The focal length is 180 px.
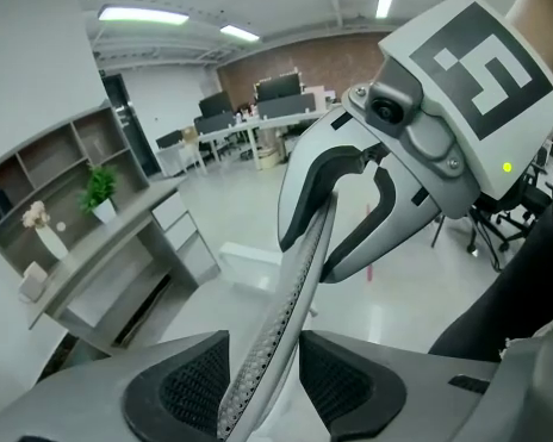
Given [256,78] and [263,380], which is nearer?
[263,380]

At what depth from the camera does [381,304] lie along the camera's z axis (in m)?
0.853

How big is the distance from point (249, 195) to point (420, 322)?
2084 mm

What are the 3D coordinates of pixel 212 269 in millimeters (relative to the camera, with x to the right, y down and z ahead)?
(-460, 350, 1212)

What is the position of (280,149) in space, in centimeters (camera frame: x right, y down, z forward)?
(8.5, -127.5, 315.0)

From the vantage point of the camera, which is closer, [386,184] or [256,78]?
[386,184]

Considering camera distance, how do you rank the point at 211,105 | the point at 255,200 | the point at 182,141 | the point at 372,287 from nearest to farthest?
the point at 372,287 < the point at 255,200 < the point at 211,105 < the point at 182,141

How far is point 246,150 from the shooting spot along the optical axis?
422.7cm

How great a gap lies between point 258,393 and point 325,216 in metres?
0.124

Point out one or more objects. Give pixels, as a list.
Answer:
- thin backrest (286, 285)

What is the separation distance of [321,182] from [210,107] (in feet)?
11.053

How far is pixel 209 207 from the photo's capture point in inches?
88.34

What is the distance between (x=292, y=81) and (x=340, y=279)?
2754 mm

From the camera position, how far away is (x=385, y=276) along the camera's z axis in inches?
38.76

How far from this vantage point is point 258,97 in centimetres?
238.0

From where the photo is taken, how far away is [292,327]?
91 mm

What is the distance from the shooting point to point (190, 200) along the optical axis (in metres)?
2.592

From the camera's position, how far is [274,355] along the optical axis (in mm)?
78
